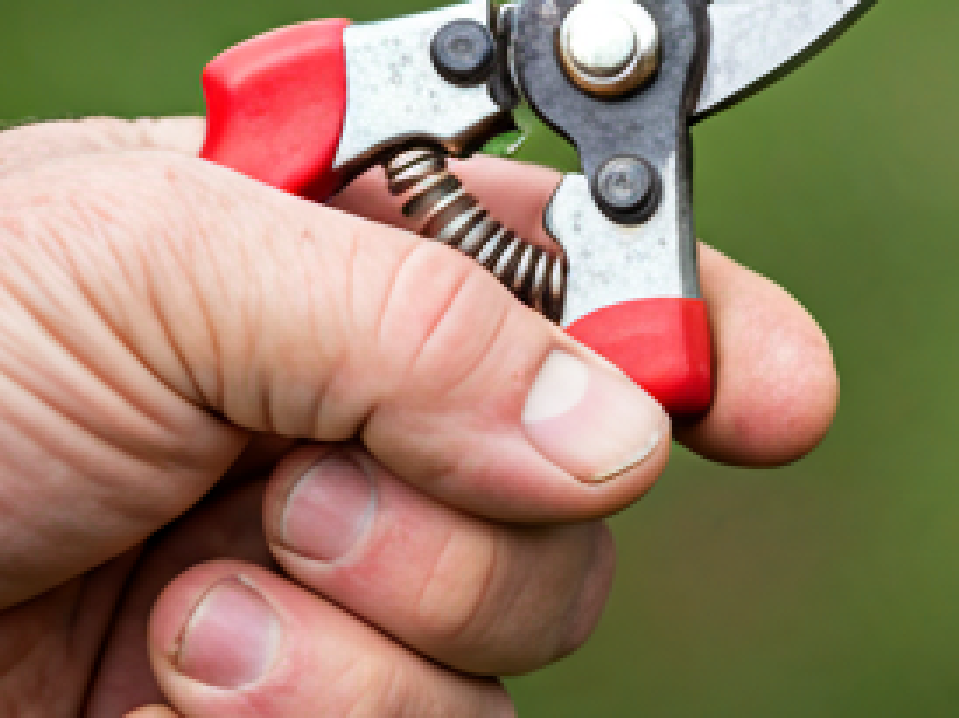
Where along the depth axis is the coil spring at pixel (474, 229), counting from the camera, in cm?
26.7 centimetres.

